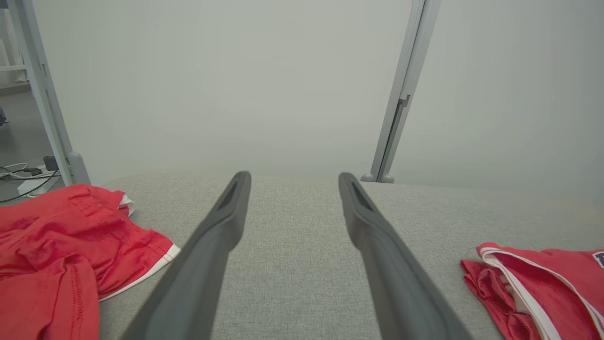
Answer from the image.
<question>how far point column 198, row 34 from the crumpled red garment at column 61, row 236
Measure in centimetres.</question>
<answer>56 centimetres.</answer>
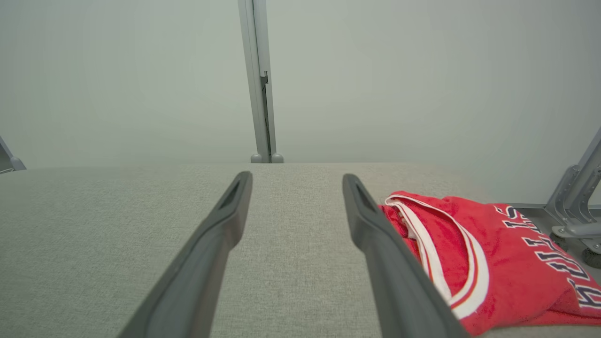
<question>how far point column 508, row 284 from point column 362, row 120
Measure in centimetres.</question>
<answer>54 centimetres.</answer>
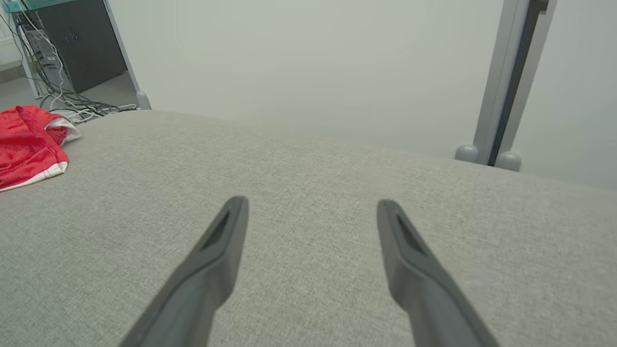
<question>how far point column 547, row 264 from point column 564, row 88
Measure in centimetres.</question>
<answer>41 centimetres.</answer>
